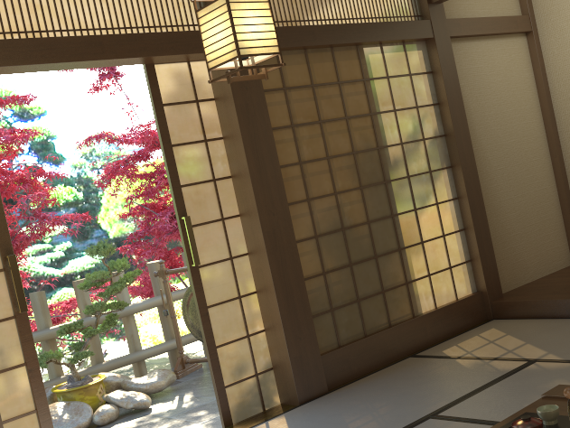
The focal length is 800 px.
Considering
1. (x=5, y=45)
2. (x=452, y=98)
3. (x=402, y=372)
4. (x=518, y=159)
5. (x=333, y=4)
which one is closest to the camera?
(x=5, y=45)

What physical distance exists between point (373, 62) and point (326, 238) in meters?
1.41

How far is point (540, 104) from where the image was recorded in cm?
714

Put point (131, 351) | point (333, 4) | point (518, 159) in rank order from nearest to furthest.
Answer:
point (333, 4) < point (518, 159) < point (131, 351)

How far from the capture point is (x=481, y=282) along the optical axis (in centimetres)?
627

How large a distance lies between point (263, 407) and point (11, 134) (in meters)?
3.89

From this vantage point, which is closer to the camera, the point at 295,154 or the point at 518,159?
the point at 295,154

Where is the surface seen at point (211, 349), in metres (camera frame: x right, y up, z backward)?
(-0.44, -0.82, -4.82)

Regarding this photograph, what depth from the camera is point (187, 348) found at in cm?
909

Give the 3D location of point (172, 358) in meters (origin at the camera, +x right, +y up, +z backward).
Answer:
(-1.07, -1.38, -7.63)

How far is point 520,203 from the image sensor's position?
6.79 metres

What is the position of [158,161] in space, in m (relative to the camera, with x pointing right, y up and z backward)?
(-1.80, 0.75, -11.36)

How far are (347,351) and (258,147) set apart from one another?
4.87 feet

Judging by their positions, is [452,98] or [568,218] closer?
[452,98]

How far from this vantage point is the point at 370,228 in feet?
18.5

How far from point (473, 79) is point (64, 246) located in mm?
6318

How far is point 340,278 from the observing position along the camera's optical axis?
5.41m

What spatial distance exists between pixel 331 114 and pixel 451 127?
1192 millimetres

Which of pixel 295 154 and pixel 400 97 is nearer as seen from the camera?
pixel 295 154

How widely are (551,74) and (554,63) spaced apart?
0.31 feet

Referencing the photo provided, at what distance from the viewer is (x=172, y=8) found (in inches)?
189

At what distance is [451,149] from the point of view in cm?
627

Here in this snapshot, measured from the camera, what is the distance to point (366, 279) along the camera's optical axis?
557 cm
